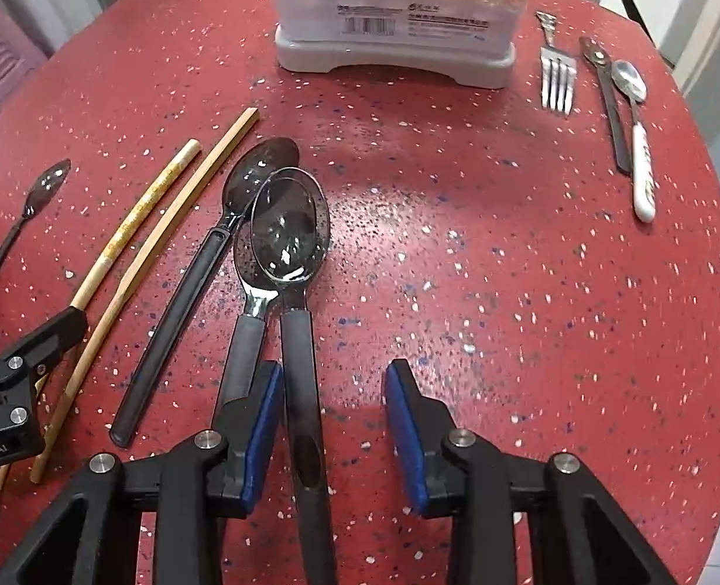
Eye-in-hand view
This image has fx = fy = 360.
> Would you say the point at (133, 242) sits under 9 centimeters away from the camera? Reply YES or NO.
NO
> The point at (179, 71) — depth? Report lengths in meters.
approx. 0.206 meters
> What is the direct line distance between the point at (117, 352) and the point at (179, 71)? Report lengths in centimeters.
approx. 20.7 centimeters
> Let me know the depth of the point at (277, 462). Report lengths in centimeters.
approx. 11.9 centimeters
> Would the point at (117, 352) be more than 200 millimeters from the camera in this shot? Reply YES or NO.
NO
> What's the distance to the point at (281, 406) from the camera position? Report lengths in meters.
approx. 0.102 meters
